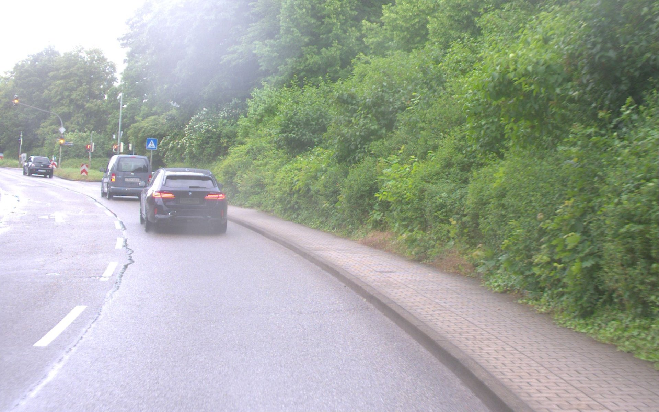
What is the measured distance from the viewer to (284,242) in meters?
24.5

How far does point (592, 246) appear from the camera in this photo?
37.6 feet

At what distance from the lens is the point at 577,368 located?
360 inches

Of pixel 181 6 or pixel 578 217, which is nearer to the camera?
pixel 578 217

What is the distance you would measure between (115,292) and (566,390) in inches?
325

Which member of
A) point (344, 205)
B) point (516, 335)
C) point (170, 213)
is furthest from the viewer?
point (344, 205)

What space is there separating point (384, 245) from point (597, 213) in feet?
36.5

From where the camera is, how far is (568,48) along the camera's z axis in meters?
12.1

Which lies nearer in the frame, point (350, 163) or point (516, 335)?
point (516, 335)

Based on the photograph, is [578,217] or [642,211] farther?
[578,217]

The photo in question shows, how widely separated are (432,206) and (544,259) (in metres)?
7.32

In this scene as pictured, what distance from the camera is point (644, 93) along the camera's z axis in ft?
40.0

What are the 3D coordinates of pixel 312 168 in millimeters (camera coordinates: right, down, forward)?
(-385, -886, 30982)

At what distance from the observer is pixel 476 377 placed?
8757 millimetres

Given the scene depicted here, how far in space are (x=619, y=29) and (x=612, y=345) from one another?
10.8 feet

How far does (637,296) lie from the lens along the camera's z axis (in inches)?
406

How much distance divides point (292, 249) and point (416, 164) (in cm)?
287

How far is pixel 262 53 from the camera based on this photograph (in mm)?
52656

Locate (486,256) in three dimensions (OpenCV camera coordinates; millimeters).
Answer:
(2148, 734, 15918)

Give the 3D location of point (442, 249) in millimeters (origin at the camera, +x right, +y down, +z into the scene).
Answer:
(1888, 770, 19315)

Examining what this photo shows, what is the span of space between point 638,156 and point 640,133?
101cm

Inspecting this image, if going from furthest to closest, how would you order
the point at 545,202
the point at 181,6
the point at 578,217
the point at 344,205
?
1. the point at 181,6
2. the point at 344,205
3. the point at 545,202
4. the point at 578,217

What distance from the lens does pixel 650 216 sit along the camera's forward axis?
9.67 m
